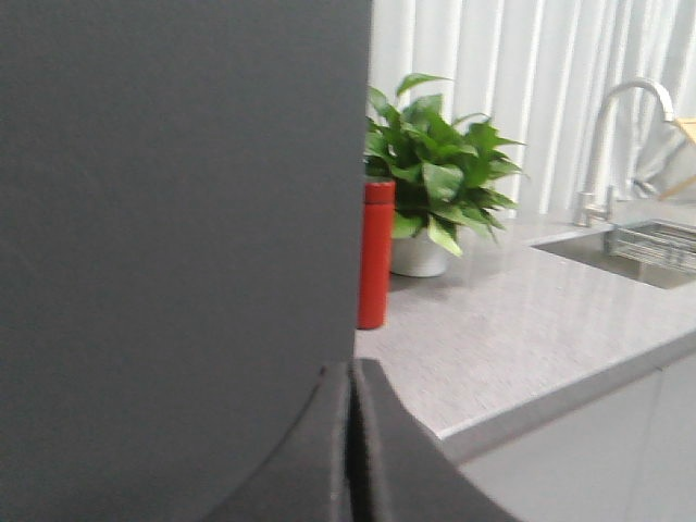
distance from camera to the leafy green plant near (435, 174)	90.9 cm
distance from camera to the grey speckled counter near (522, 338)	82.0 cm
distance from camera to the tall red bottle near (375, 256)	79.1 cm
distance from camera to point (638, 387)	82.1 cm
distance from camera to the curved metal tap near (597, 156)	152.4 cm
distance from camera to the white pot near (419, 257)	102.0 cm
